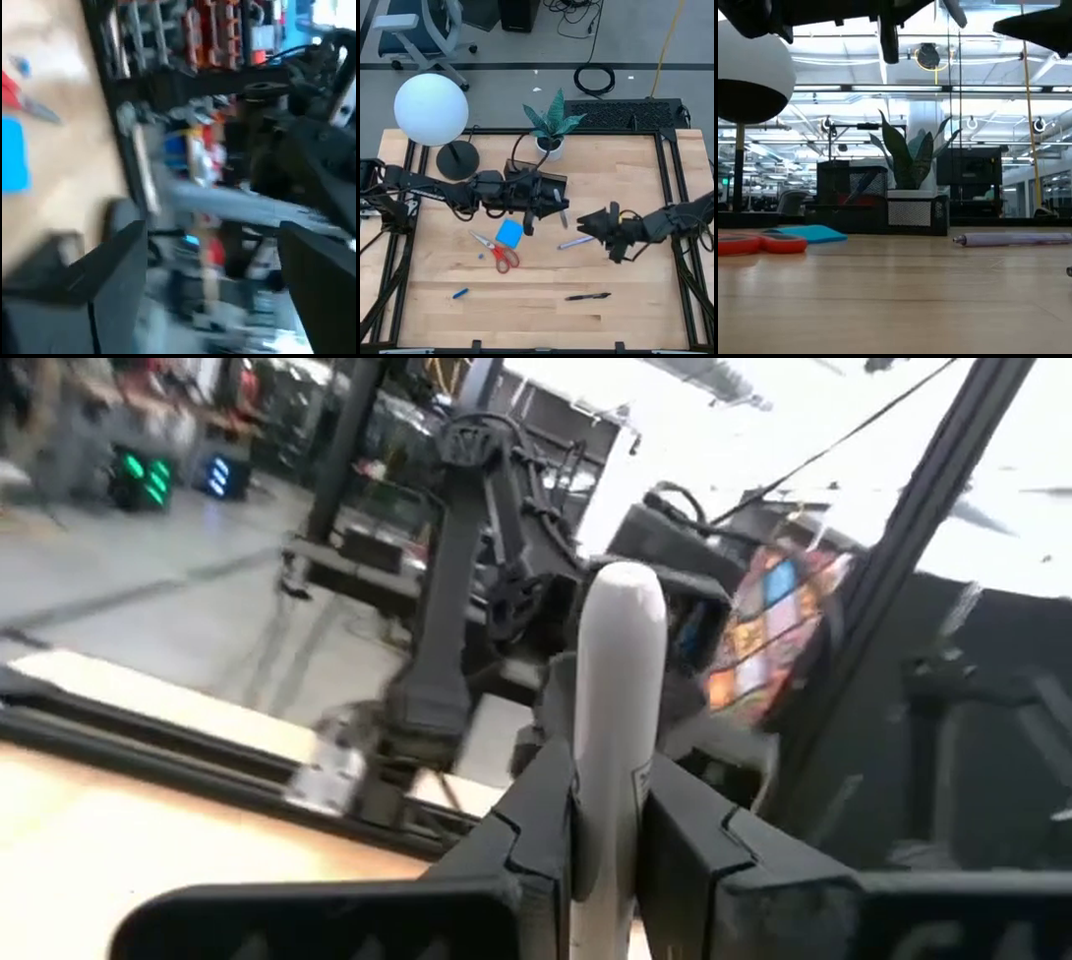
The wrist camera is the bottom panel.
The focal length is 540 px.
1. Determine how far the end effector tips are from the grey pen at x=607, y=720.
1.5 inches
